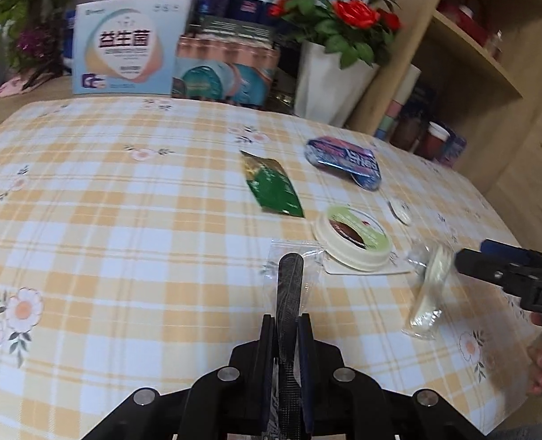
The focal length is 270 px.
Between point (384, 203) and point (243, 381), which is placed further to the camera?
point (384, 203)

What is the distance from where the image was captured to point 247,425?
59 millimetres

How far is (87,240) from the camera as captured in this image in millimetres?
201

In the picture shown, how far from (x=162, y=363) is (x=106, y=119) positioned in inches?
15.14

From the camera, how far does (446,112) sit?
79.5 centimetres

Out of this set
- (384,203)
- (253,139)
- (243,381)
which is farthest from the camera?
(253,139)

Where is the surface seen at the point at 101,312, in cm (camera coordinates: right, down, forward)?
(-12.3, 6.2, 16.1)

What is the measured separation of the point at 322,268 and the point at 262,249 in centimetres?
5.8

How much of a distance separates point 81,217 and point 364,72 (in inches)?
21.98

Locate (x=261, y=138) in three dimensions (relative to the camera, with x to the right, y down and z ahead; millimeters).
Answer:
(-16, -128, 416)

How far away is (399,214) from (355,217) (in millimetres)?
105

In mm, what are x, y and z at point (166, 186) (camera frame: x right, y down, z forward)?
(-112, -38, 277)

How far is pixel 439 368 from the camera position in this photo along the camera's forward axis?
0.637 ft

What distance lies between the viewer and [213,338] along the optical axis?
174 mm

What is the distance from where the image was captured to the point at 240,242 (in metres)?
0.25

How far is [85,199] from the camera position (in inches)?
9.18

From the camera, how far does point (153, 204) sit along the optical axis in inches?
9.99

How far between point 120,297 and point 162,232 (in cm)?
7.3

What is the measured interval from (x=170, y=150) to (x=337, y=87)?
379 millimetres

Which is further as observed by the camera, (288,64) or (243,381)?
(288,64)

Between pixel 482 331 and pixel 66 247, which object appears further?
pixel 482 331

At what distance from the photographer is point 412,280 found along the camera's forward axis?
27.2 centimetres

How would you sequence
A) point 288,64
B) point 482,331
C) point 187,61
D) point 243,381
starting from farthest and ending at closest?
point 288,64 > point 187,61 > point 482,331 > point 243,381
